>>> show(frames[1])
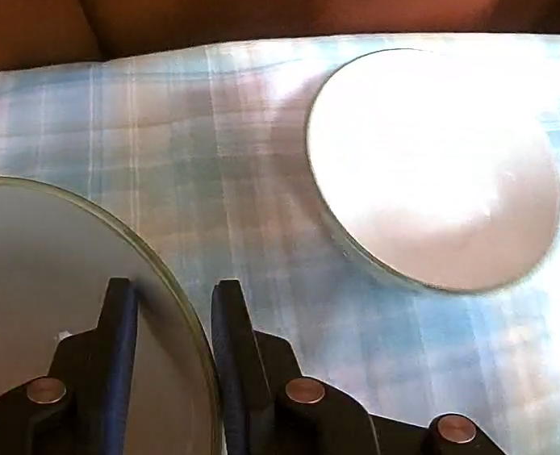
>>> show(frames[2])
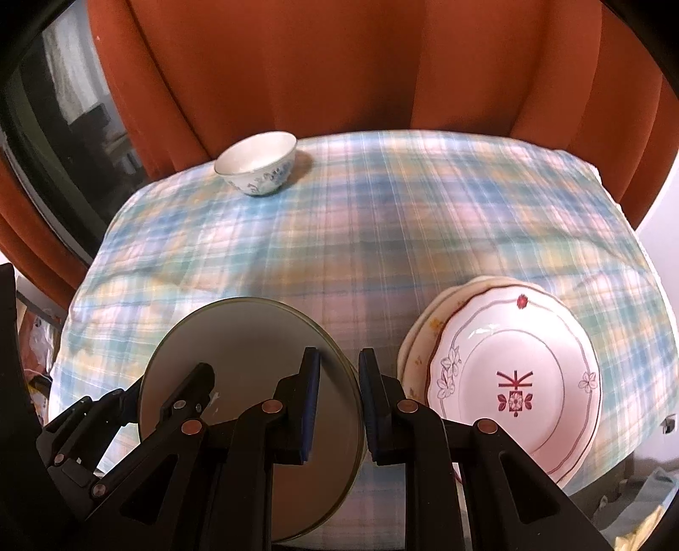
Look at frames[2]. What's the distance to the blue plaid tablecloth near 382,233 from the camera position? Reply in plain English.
Around 12.2 inches.
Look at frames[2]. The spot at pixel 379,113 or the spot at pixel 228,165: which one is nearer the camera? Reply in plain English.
Should be the spot at pixel 228,165.
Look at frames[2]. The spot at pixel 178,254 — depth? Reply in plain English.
Depth: 13.2 inches.
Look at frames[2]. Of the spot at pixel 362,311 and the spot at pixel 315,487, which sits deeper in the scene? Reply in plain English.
The spot at pixel 362,311.
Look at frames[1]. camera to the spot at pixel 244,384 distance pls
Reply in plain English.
The depth is 3.2 inches.
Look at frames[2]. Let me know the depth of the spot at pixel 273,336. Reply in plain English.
The camera is 5.1 inches from the spot at pixel 273,336.
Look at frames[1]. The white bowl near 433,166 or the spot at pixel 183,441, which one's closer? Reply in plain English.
Closer: the spot at pixel 183,441
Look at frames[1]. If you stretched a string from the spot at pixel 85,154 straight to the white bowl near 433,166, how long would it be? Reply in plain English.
Best guess: 7.7 inches.
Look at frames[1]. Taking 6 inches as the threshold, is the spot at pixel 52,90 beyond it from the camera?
yes
